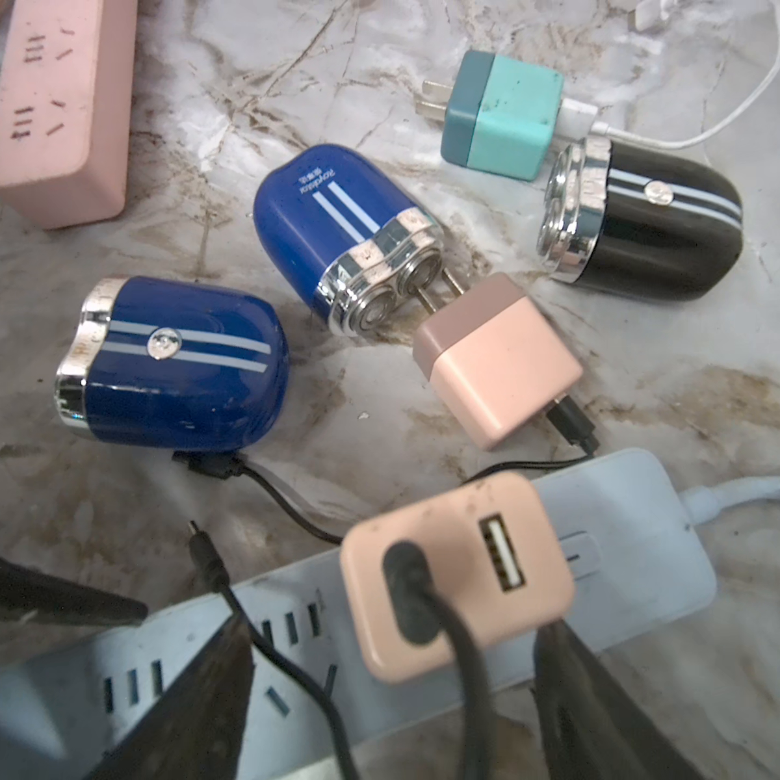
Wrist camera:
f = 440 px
If this photo were printed on thin paper, held up to a light and viewed from the back, on which side would the black shaver at pixel column 650, row 223 be: right or left?
Left.
From the camera's view, does the black shaver at pixel column 650, row 223 add to the count of things on the gripper's right side?
Yes.
For the grey power strip at pixel column 622, row 533 to have a larger x coordinate than the loose pink adapter at pixel column 500, row 358, which way must the x-axis increase across the image: right or left?
Right.
Which sideways direction, right or left, would bring the gripper nearer to the blue electric shaver at pixel column 177, row 377 as the camera sees it?
Left.
Does the teal adapter at pixel column 508, row 114 fall short of being as far from the camera as the grey power strip at pixel column 622, row 533?
No.
Counting pixel columns from the left edge, does the grey power strip at pixel column 622, row 533 come before the middle column?
No.
